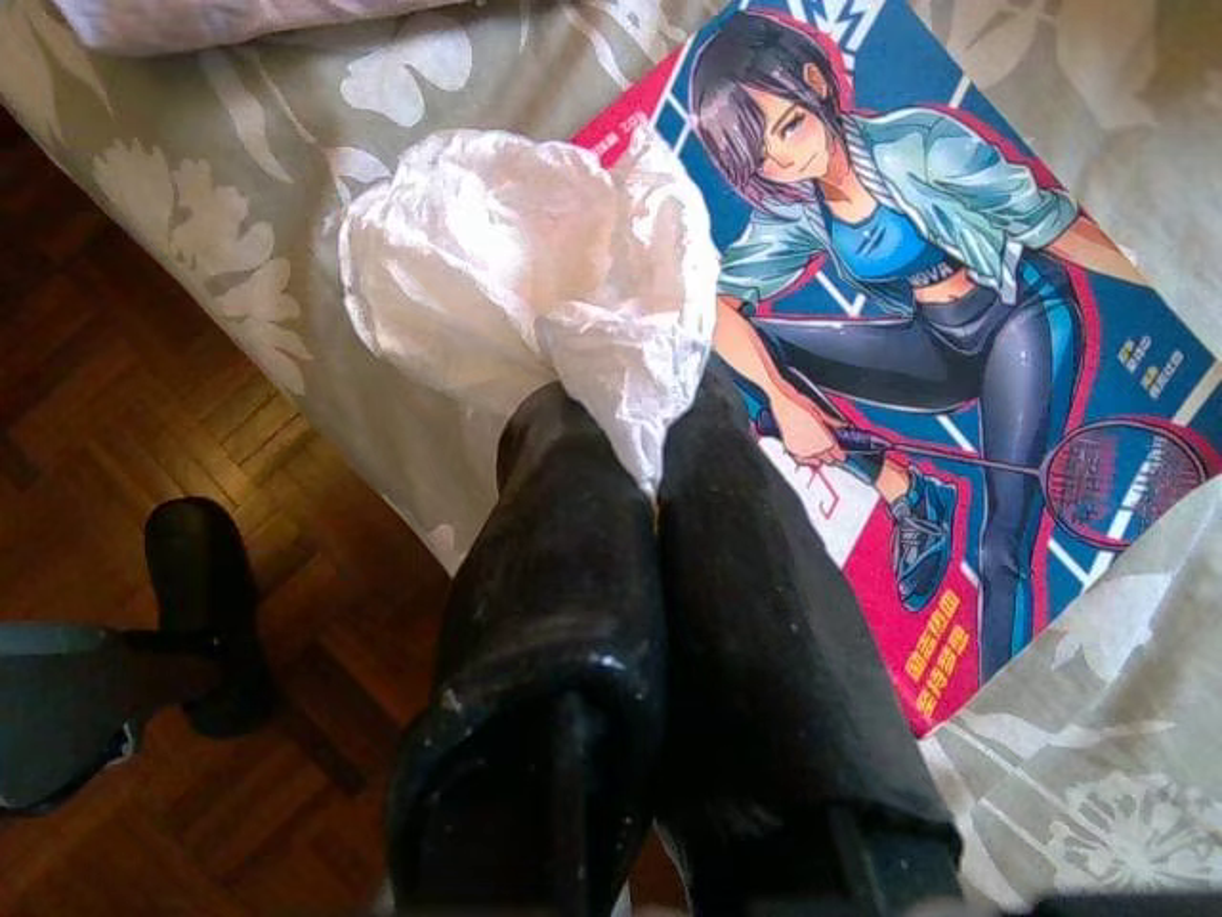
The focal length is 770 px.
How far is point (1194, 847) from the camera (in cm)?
23.0
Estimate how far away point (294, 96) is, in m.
0.20
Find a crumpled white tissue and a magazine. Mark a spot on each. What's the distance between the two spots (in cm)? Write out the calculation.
Crumpled white tissue: pixel (514, 256), depth: about 9.2 cm
Magazine: pixel (957, 384), depth: about 20.7 cm
Difference across the image: about 10.6 cm
Depth difference = 20.7 - 9.2 = 11.5 cm
Straight-line distance = sqrt(difference across the image^2 + depth difference^2) = sqrt(10.6^2 + 11.5^2) = 15.6 cm
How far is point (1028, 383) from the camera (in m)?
0.21
